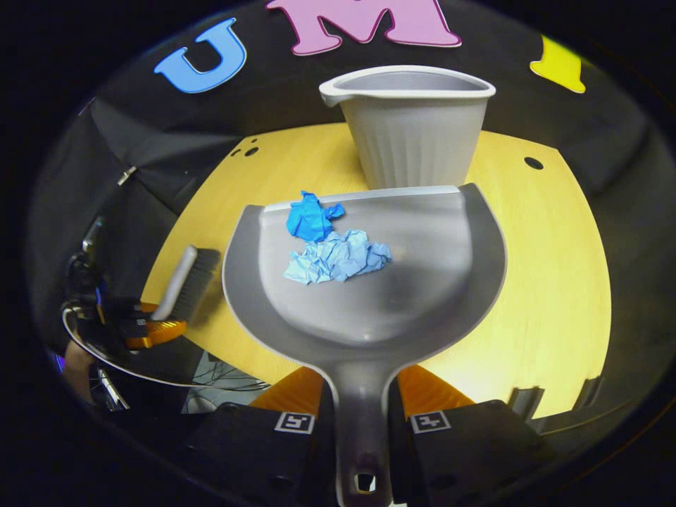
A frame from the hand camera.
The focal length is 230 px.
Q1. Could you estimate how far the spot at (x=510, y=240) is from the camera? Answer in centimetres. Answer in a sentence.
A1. The spot at (x=510, y=240) sits about 28.7 cm away.

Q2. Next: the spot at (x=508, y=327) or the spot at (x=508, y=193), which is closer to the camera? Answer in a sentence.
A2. It's the spot at (x=508, y=327).

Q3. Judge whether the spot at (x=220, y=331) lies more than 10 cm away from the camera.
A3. Yes

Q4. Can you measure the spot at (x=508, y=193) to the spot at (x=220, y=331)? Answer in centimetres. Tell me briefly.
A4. Approximately 60.7 cm.

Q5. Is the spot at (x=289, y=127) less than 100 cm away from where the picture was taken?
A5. Yes

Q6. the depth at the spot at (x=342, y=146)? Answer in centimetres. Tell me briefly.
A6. Around 50.2 cm.

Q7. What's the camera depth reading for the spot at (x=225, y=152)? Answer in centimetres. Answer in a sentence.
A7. The camera is 72.8 cm from the spot at (x=225, y=152).

